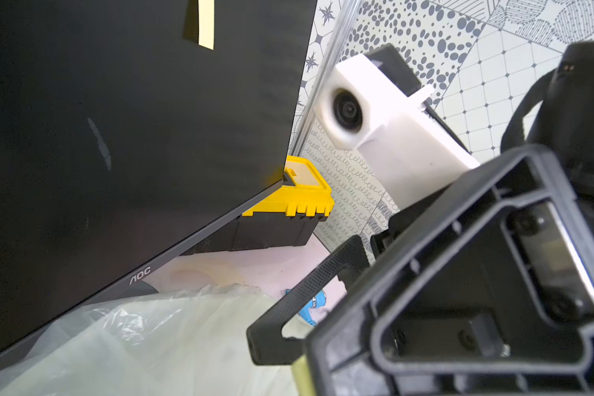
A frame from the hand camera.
1. How far would my fingertips travel in a straight line to get to the plastic bag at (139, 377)? Use a full sentence.
The gap from the gripper tips to the plastic bag is around 5.1 inches.
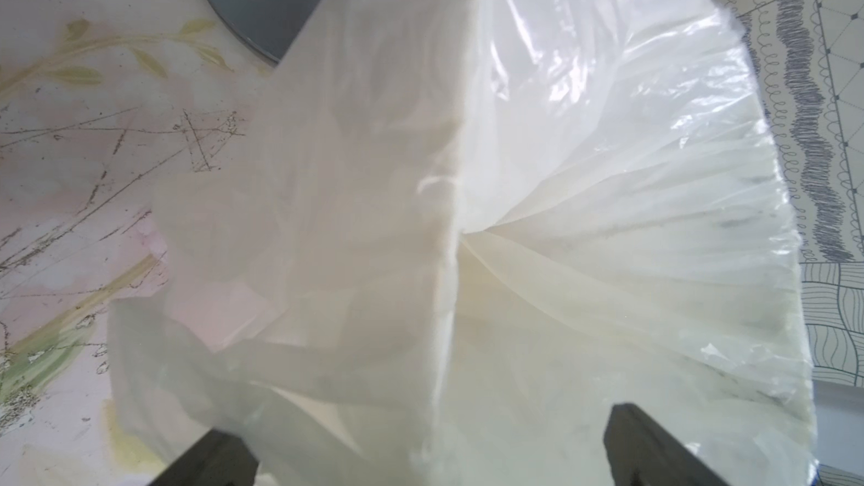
2. How far would my fingertips travel in a straight line to get to the plastic bag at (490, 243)? Use a full sentence.
The gap from the gripper tips to the plastic bag is around 7.5 inches.
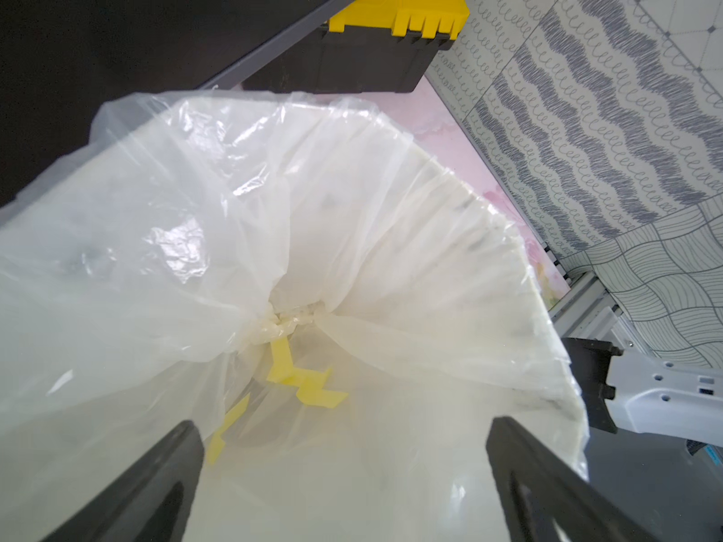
3. How far would my fingertips travel in a straight line to get to the plastic bag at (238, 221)? Use a full sentence.
The gap from the gripper tips to the plastic bag is around 3.7 inches.
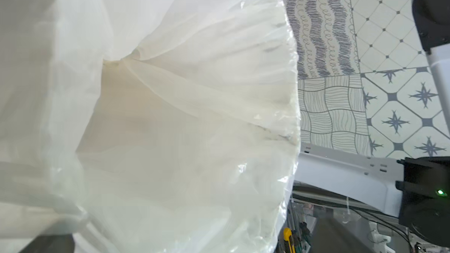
4. How far would my fingertips travel in a straight line to get to the plastic bag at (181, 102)? Use a full sentence.
The gap from the gripper tips to the plastic bag is around 7.7 inches.
